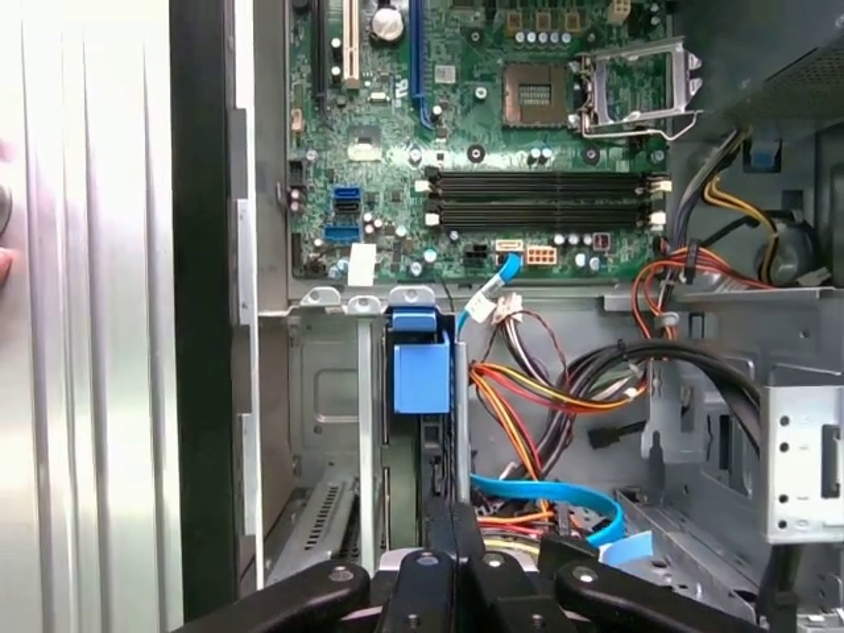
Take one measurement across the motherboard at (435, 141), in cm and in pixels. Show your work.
Real span ≈ 24.3 cm
Endpoints: (289, 141), (665, 141)
Apparent span = 665 - 289 = 376 px
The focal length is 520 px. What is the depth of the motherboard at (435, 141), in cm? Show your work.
Depth = focal length · real span / apparent span = 520 · 24.3 / 376 = 33.6 cm
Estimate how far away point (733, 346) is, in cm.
27.2
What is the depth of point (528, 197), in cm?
33.3
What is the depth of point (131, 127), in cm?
34.9
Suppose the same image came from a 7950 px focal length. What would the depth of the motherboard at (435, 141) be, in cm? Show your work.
Depth = focal length · real span / apparent span = 7950 · 24.3 / 376 = 513.8 cm
